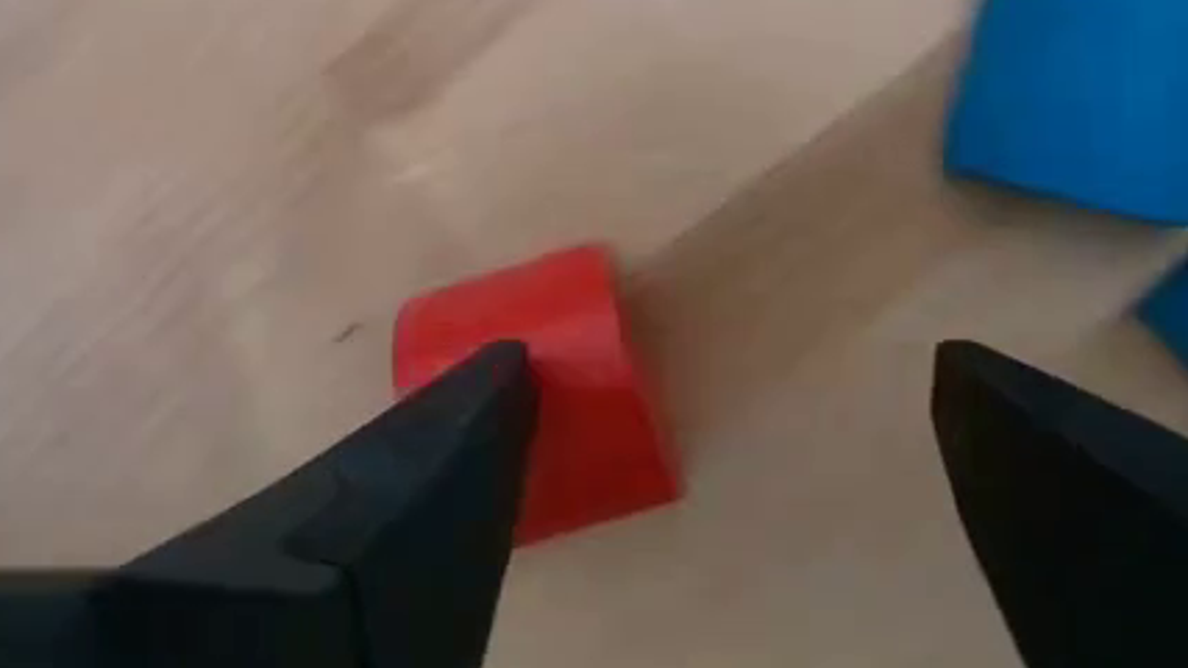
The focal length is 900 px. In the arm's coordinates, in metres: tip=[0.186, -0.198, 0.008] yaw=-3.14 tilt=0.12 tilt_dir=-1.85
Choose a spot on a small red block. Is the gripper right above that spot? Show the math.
Small red block: pixel (555, 382)
Where the gripper would land: (704, 328)
Error right in the picture: about -0.020 m
Error up in the picture: about 0.001 m
Picture right, in the arm's axes = (cos(yaw), sin(yaw)) = (cos(-3.14), sin(-3.14)) = (-1.000, -0.002)
Picture up, in the arm's axes = (-sin(yaw), cos(yaw)) = (0.002, -1.000)
Move = error right * picture right + error up * picture up = -0.020 * (-1.000, -0.002) + 0.001 * (0.002, -1.000) = (0.020, -0.001) m
Target = tip + move = (0.186, -0.198) + (0.020, -0.001) = (0.206, -0.199) m
Length of the move = sqrt(0.020^2 + (-0.001)^2) = 0.02002 m
Lined up (within 0.02 m)? 0.02002 >= 0.02, so no
